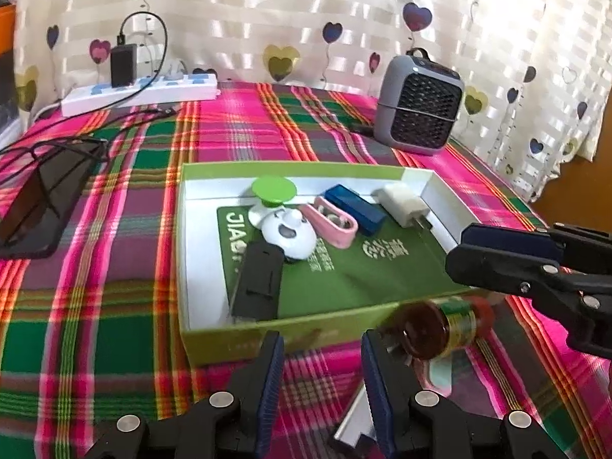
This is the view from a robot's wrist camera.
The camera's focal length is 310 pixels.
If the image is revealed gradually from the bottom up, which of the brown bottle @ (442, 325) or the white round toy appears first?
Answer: the brown bottle
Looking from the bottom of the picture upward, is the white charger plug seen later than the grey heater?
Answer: no
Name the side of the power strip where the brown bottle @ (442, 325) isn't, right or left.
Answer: left
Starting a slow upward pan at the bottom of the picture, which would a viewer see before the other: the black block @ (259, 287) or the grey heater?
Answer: the black block
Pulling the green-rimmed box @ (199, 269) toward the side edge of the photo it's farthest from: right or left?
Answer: right
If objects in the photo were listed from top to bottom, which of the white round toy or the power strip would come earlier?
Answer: the power strip
